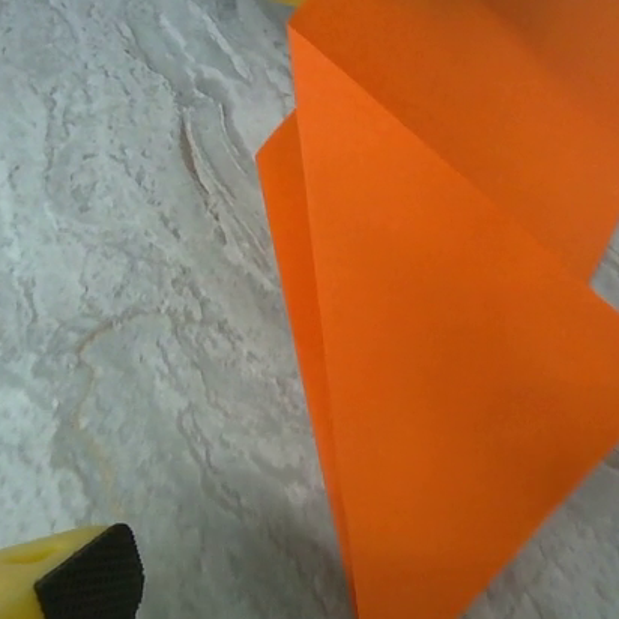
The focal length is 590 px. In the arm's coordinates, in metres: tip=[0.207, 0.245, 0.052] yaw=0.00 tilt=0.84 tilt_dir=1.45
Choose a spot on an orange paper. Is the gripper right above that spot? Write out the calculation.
Orange paper: pixel (478, 410)
Spot straight below the gripper: (385, 554)
Gap right in the image ≈ 0.014 m
Gap up in the image ≈ 0.023 m
Image right, in the arm's axes = (cos(yaw), sin(yaw)) = (cos(0.00), sin(0.00)) = (1.000, 0.000)
Image up, in the arm's axes = (-sin(yaw), cos(yaw)) = (0.000, 1.000)
Move = gap right × image right + gap up × image up = 0.014 × (1.000, 0.000) + 0.023 × (0.000, 1.000) = (0.014, 0.023) m
Target = tip + move = (0.207, 0.245) + (0.014, 0.023) = (0.221, 0.268) m
Distance to move = √(0.014² + 0.023²) = 0.027 m
Lined up (within 0.02 m)? 0.027 ≥ 0.02, so no
